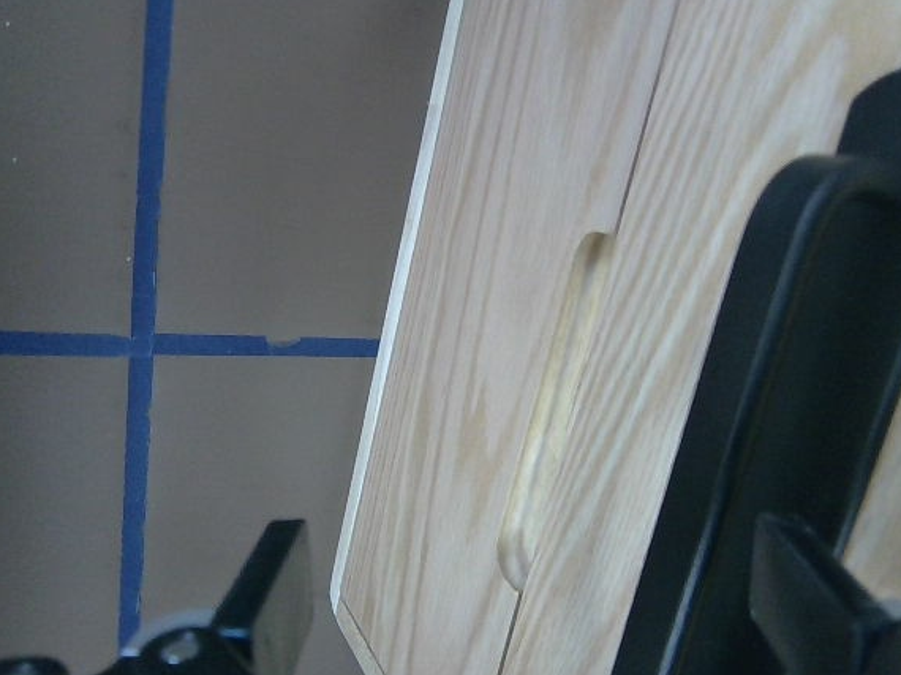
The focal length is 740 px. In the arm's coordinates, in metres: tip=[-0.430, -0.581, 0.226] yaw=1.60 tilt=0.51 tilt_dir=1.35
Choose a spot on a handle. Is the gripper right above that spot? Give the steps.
Handle: pixel (849, 233)
Spot straight below the gripper: (284, 311)
Gap right in the image ≈ 0.051 m
Gap up in the image ≈ 0.065 m
Image right, in the arm's axes = (cos(yaw), sin(yaw)) = (cos(1.60), sin(1.60)) = (-0.029, 1.000)
Image up, in the arm's axes = (-sin(yaw), cos(yaw)) = (-1.000, -0.029)
Move = gap right × image right + gap up × image up = 0.051 × (-0.029, 1.000) + 0.065 × (-1.000, -0.029) = (-0.066, 0.049) m
Goal = tip + move = (-0.430, -0.581) + (-0.066, 0.049) = (-0.496, -0.532) m
Distance to move = √((-0.066)² + 0.049²) = 0.082 m
Lined up (within 0.02 m)? 0.082 ≥ 0.02, so no
